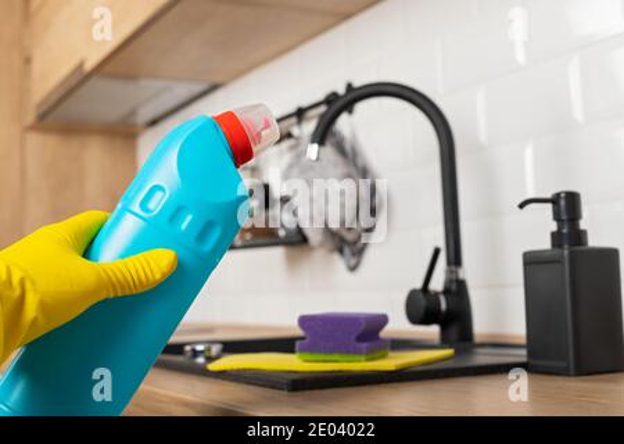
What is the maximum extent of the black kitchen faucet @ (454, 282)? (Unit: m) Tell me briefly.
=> It comes to about 0.32 metres.
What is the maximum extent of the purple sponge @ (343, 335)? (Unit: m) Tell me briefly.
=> It comes to about 0.09 metres.
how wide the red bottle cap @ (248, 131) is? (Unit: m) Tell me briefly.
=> 0.04 metres, roughly.
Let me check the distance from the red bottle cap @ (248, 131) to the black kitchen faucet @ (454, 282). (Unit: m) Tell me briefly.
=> roughly 0.54 metres
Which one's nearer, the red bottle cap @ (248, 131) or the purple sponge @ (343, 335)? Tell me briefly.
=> I'd say the red bottle cap.
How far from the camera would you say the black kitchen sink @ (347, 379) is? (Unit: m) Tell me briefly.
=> I'd say 1.33 metres.
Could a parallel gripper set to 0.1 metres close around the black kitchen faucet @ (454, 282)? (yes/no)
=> No.
